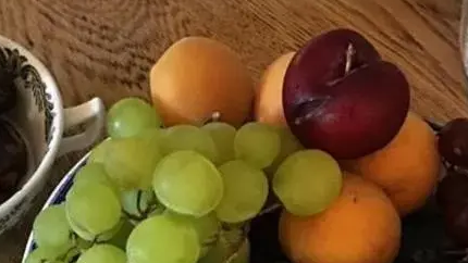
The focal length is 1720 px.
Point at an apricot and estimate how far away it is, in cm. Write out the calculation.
Pixel: (345, 236)
Edges: (287, 255), (399, 216)
Size in the image = sqrt((399 - 287)**2 + (255 - 216)**2) = 119 px
True size ~ 4.7 cm
Depth = focal length * true size / size in the image = 1720 * 4.7 / 119 = 67.9 cm
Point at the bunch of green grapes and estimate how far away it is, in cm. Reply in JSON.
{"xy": [167, 243], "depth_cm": 63.6}
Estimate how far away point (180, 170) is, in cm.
63.6
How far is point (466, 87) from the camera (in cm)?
82.6
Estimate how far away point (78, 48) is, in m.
0.845
